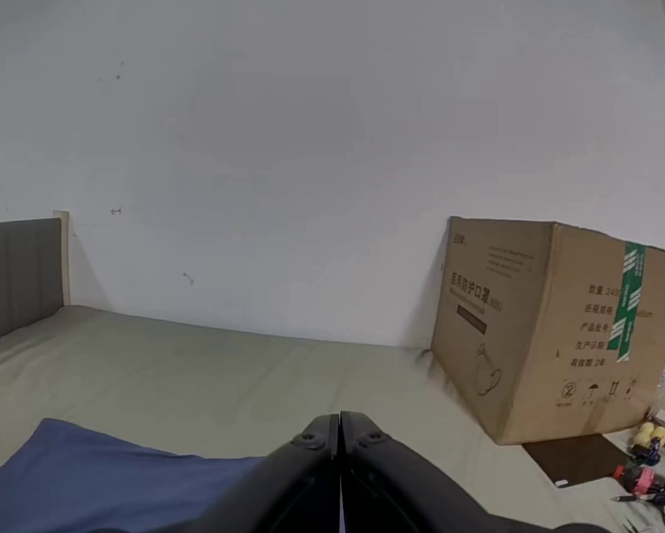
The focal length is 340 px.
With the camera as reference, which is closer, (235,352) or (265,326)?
(235,352)

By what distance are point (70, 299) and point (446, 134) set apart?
65.32 inches

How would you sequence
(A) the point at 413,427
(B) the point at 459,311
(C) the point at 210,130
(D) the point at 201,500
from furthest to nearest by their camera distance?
(C) the point at 210,130 → (B) the point at 459,311 → (A) the point at 413,427 → (D) the point at 201,500

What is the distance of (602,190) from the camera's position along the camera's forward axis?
113.7cm

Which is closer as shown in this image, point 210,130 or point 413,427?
point 413,427

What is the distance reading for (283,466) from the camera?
0.239ft

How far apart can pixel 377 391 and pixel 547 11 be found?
1.694 meters

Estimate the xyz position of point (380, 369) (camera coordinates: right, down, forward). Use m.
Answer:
(0.147, 0.317, 0.999)

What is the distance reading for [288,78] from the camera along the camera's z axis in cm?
107.8

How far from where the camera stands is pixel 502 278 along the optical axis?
2.459ft

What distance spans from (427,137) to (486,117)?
256 mm

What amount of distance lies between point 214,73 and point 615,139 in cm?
171.4

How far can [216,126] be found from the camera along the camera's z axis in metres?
1.100

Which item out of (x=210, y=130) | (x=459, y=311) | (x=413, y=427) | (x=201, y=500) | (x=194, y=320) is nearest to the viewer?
(x=201, y=500)

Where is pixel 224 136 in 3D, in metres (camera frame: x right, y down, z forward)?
(-0.387, -0.459, 1.107)

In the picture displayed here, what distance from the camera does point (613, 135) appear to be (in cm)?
109.1

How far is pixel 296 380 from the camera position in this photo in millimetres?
872

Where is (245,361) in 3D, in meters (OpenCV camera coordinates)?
(-0.256, 0.276, 0.944)

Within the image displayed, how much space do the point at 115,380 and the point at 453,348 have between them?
3.182 feet

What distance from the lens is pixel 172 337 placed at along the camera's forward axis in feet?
3.380

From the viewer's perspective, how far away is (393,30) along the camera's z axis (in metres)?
1.048

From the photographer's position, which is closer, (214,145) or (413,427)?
(413,427)

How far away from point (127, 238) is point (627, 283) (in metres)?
1.581
